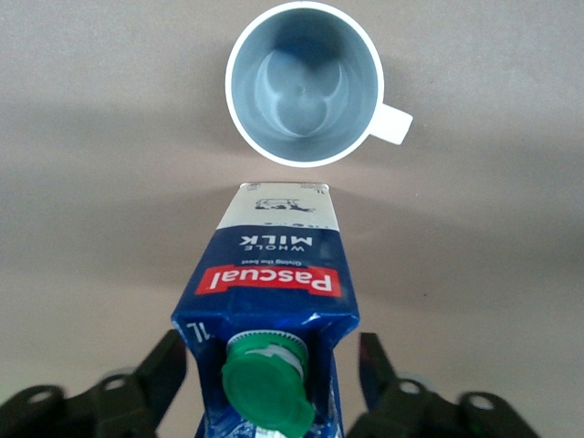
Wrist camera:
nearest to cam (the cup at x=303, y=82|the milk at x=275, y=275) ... milk
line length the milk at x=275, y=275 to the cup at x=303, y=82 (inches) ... 7.1
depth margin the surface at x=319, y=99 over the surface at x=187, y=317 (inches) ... 5.9
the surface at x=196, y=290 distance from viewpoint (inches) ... 5.4
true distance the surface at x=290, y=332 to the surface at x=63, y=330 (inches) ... 13.2
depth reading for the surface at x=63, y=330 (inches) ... 14.0
